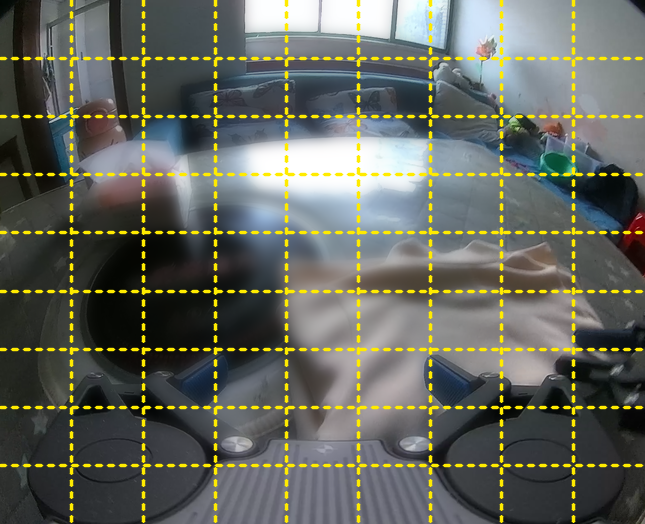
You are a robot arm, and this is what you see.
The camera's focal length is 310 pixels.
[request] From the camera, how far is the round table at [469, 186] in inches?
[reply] 16.3 in
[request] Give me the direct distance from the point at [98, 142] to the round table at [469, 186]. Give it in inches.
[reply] 20.9 in
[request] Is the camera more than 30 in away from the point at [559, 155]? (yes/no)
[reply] yes
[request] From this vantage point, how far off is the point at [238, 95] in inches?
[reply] 57.2 in
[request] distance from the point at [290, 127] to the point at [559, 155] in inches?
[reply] 64.6 in
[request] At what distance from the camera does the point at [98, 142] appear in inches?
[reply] 12.0 in
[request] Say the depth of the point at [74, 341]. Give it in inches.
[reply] 7.0 in
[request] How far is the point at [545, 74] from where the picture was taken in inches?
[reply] 59.0 in
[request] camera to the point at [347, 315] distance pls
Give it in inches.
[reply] 7.3 in
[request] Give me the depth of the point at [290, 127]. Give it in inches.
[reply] 60.2 in
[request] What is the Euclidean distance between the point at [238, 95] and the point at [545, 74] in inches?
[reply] 85.6 in
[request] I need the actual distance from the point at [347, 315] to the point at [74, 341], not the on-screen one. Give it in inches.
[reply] 8.5 in
